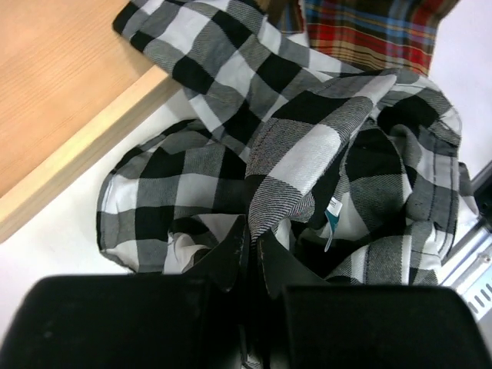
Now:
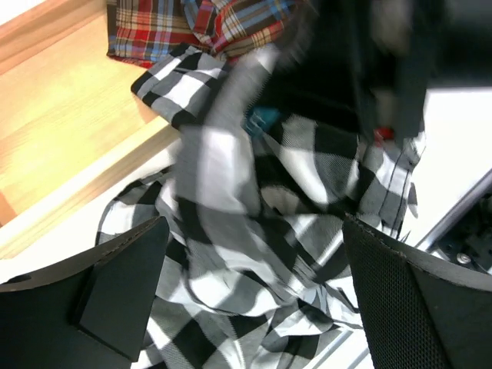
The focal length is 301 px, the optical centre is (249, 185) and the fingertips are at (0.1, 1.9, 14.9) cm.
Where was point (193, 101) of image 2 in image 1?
[198, 46]
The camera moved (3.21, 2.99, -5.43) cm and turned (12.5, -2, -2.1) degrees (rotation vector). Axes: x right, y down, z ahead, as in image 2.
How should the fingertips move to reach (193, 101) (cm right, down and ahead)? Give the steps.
Match in image 1: (198, 46)
Lens distortion: small
With the camera's turn undone = (198, 46) rotated by (-12.5, 2, 2.1) degrees = (216, 118)
Disparity in x = 216 − 193 = 23 px
Pixels from centre = 216 − 249 = -33 px
Depth = (focal length × move right − pixels from centre × move ahead) ÷ disparity = (301 × 3.21 − (-33) × (-5.43)) ÷ 23 = (966.21 − 179.19) ÷ 23 = 787.02 ÷ 23 = 34.2 cm
Right of the camera = (x − centre x) × depth ÷ focal length = (193 − 249) × 34.2 ÷ 301 = -6.4 cm
Down from the camera = (y − centre y) × depth ÷ focal length = (101 − 185) × 34.2 ÷ 301 = -9.5 cm
Offset = (right, down, depth) − fingertips = (-6.4, -9.5, 34.2) − (0.1, 1.9, 14.9) = (-6.5, -11.4, 19.3) cm
Between the fingers? no
